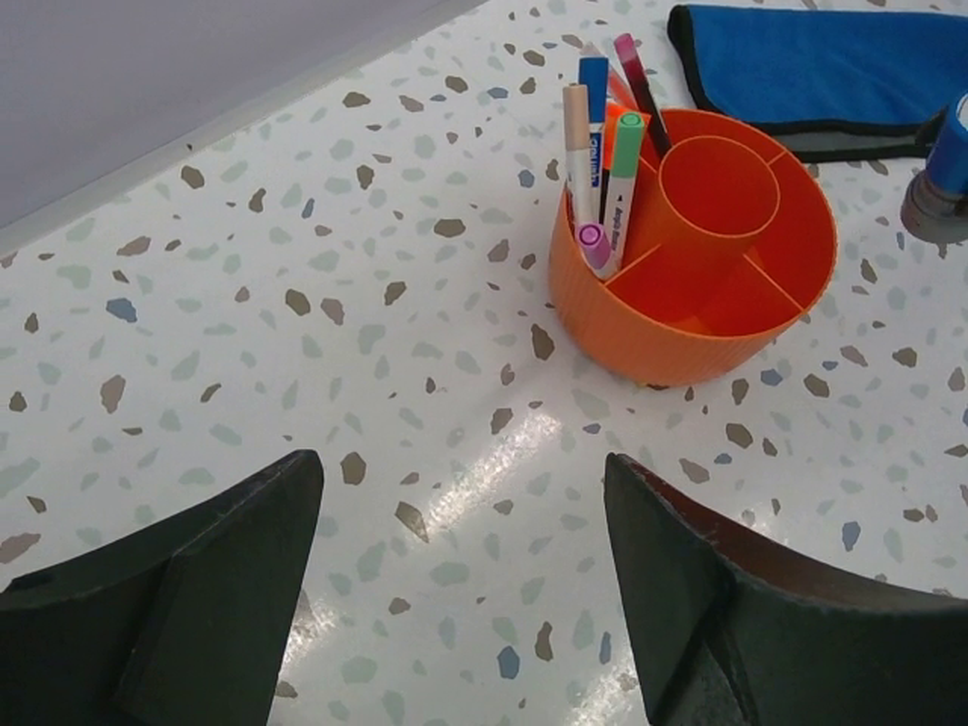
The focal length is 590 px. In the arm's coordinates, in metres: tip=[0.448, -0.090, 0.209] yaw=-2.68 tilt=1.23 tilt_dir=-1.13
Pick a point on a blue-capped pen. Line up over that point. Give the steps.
Blue-capped pen: at (593, 67)
Going straight down, the gripper lands at: (444, 543)
Error right in the picture ≈ 0.064 m
Error up in the picture ≈ 0.216 m
Picture right, in the arm's axes = (cos(yaw), sin(yaw)) = (cos(-2.68), sin(-2.68)) = (-0.895, -0.445)
Picture up, in the arm's axes = (-sin(yaw), cos(yaw)) = (0.445, -0.895)
Move = error right × picture right + error up × picture up = 0.064 × (-0.895, -0.445) + 0.216 × (0.445, -0.895) = (0.039, -0.222) m
New position = tip + move = (0.448, -0.090) + (0.039, -0.222) = (0.487, -0.312) m
Distance to move = √(0.039² + (-0.222)²) = 0.225 m
Lined up already (within 0.02 m)? 0.225 ≥ 0.02, so no
